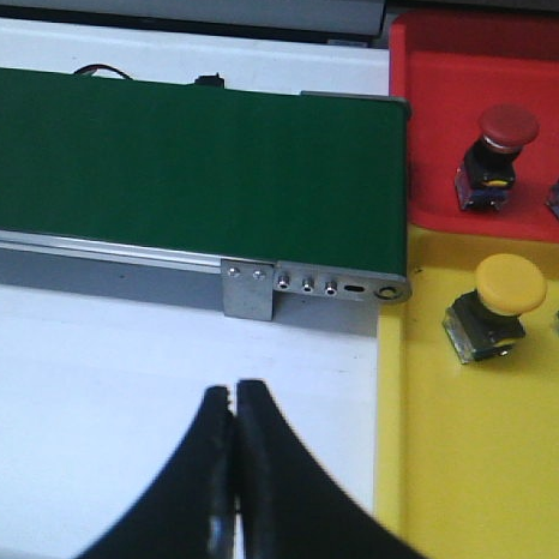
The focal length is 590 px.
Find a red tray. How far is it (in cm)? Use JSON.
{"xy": [458, 62], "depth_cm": 54.6}
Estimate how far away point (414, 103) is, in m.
0.519
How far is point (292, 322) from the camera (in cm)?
40.6
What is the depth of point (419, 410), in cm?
36.7
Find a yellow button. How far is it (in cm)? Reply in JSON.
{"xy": [510, 282], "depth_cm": 32.9}
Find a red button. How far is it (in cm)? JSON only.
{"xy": [510, 125], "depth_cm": 39.4}
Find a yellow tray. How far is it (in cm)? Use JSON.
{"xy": [496, 476], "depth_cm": 34.4}
